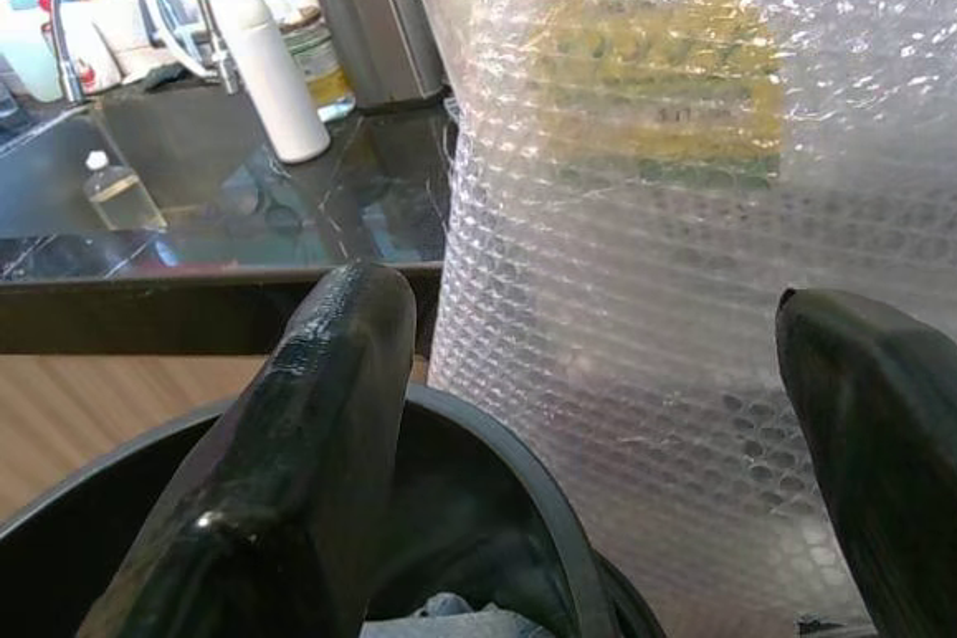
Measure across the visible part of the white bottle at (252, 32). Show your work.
Actual size ≈ 4.6 cm
Opposite edges: (228, 44), (273, 23)
Apparent size = √((273 - 228)² + (44 - 23)²) = 50 px
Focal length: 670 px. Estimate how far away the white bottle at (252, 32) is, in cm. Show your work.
Depth = focal length × actual size / apparent size = 670 × 4.6 / 50 = 61.6 cm
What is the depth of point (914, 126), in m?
0.164
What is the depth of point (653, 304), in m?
0.223
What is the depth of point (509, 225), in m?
0.225
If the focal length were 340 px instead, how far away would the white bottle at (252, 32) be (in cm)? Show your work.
Depth = focal length × actual size / apparent size = 340 × 4.6 / 50 = 31.3 cm
